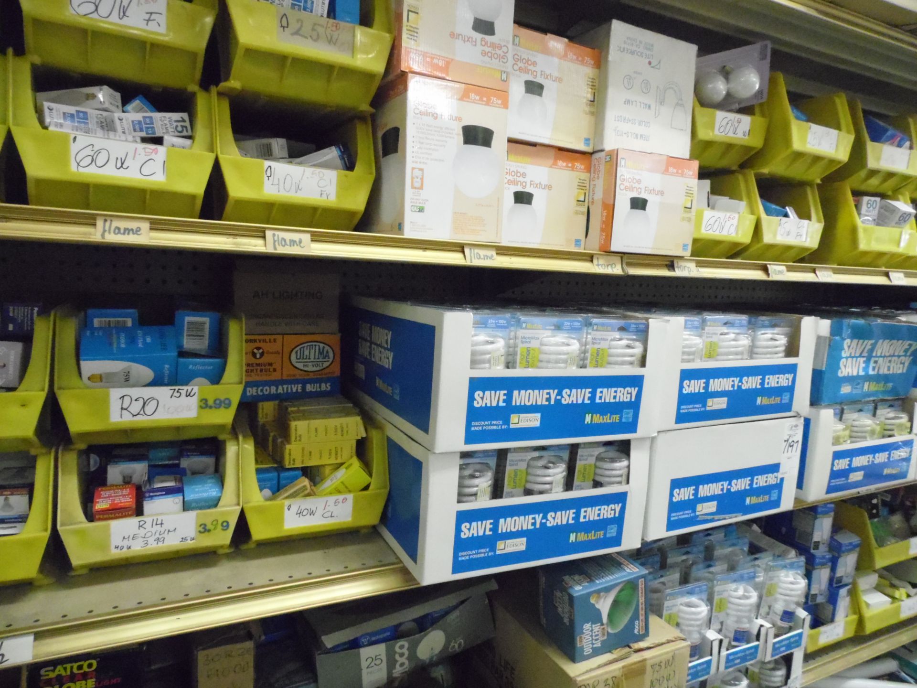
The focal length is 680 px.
What size is the blue and white box seen at (499, 520) along its longest edge?
Options: 19.8cm | 11.4cm | 34.5cm | 6.5cm
34.5cm
What size is the white label on bin seen at (117, 158) along its longest edge?
Options: 10.4cm | 84.2cm | 41.9cm | 20.9cm
10.4cm
What size is the light bulb box seen at (490, 399) along its longest edge?
Options: 19.5cm | 41.1cm
41.1cm
Tell me the distance between the camera and the white label on bin seen at (117, 158).
Options: 40.6cm | 22.7cm | 72.9cm | 130.7cm
72.9cm
